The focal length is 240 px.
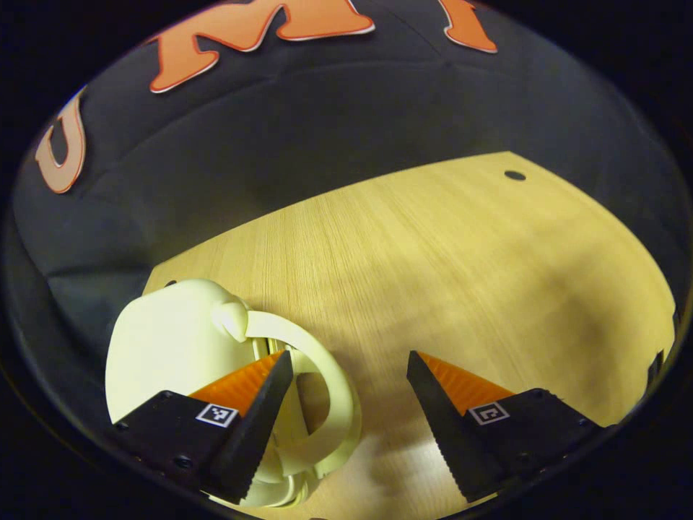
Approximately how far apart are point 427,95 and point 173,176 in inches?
19.79

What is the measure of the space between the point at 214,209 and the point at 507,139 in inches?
28.17

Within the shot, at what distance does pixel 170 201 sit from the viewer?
1.175 ft

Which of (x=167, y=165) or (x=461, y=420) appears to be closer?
(x=461, y=420)

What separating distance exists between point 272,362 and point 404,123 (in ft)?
1.482

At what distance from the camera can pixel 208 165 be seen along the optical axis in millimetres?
324

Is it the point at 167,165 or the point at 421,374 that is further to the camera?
the point at 167,165

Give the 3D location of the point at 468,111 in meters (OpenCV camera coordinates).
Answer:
(0.257, -0.359, 0.341)

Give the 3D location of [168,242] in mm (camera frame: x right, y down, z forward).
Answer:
(-427, -51, 433)

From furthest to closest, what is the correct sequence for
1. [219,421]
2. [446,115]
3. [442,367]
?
[446,115]
[442,367]
[219,421]

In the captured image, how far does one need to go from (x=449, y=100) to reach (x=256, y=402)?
551 mm

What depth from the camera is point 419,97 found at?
0.310 meters

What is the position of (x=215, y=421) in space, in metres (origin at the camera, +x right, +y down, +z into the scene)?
(-0.050, 0.069, 0.056)

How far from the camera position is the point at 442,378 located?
10.2 cm

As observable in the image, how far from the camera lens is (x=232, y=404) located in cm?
7.5

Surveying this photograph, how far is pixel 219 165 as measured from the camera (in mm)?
333

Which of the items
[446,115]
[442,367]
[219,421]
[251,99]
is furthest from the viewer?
[446,115]

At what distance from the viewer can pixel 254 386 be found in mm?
96

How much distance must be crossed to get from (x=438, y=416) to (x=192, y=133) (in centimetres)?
48.3

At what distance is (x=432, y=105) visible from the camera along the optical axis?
0.326m

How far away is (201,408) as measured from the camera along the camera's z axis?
0.062 meters

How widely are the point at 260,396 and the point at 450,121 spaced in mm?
542
